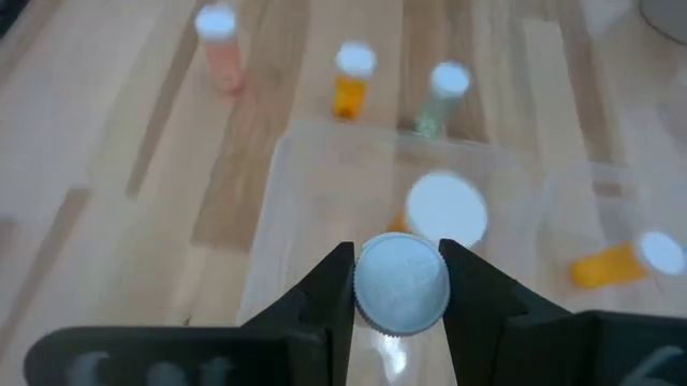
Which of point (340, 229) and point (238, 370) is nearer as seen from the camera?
point (238, 370)

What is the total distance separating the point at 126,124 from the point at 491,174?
0.943 ft

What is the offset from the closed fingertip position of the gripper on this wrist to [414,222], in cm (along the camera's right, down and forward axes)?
(2.5, -0.4, 7.0)

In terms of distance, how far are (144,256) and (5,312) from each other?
7.5cm

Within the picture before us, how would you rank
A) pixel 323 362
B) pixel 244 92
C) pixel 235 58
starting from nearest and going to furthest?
pixel 323 362 < pixel 235 58 < pixel 244 92

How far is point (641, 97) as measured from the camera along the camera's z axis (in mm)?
350

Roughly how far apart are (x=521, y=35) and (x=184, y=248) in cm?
38.1

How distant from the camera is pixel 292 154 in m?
0.27

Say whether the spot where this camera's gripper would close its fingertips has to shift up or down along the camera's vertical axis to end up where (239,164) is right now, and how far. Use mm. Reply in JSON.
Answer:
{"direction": "up", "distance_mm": 41}

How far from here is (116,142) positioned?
25.0 cm

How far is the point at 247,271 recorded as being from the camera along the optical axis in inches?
8.90

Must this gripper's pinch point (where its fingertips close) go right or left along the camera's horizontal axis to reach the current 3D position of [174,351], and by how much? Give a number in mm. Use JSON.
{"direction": "left", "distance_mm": 29}

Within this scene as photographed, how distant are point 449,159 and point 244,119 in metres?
0.17

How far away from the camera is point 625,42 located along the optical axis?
1.257ft

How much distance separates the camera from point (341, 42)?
12.72 inches

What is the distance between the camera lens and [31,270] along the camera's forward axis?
208 millimetres

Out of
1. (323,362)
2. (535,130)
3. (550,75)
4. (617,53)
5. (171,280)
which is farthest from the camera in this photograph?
(617,53)

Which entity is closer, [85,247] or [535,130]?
[85,247]

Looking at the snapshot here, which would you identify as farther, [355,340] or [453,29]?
[453,29]

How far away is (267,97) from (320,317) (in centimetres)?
25.3

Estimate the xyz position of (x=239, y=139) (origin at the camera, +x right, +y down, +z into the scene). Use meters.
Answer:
(-0.081, -0.042, 0.265)

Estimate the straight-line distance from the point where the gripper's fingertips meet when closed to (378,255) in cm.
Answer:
1.8

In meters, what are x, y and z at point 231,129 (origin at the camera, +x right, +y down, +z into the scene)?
(-0.088, -0.051, 0.268)

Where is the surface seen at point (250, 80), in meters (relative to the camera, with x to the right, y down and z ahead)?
(-0.079, -0.096, 0.290)

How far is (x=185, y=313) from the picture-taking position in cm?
21.1

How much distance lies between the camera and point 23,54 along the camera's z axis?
27.0cm

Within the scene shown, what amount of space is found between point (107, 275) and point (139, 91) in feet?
0.47
